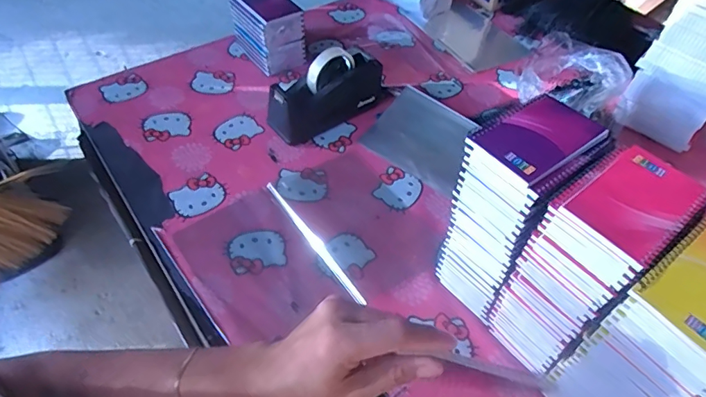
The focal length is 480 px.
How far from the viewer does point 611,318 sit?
41.5 cm

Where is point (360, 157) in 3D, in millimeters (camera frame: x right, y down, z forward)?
(13, -71, 828)

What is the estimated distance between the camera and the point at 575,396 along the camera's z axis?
51.6 centimetres

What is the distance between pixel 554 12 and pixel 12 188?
5.197 feet

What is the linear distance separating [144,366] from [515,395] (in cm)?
42.5

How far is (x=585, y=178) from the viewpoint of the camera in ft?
1.488

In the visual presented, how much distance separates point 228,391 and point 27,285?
166.6 cm

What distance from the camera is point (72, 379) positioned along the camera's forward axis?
34.5 cm

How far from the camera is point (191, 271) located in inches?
25.51

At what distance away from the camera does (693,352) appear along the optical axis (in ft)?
1.169

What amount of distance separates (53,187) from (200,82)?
92.7 cm

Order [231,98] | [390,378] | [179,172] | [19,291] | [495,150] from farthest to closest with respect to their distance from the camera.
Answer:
[19,291] → [231,98] → [179,172] → [495,150] → [390,378]

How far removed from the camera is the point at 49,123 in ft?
7.292

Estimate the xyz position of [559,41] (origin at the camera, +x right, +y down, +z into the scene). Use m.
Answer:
(0.328, -0.249, 0.761)

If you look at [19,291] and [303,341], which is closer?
[303,341]

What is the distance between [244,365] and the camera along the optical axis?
13.67 inches

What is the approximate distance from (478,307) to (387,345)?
1.128 feet

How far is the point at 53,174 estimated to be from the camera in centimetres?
154.4

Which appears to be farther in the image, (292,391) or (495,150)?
(495,150)

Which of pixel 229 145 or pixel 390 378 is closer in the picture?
pixel 390 378

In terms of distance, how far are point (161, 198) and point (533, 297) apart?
545 millimetres

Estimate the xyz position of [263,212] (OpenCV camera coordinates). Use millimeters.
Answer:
(-135, 22, 726)

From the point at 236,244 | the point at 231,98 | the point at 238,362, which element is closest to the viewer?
the point at 238,362
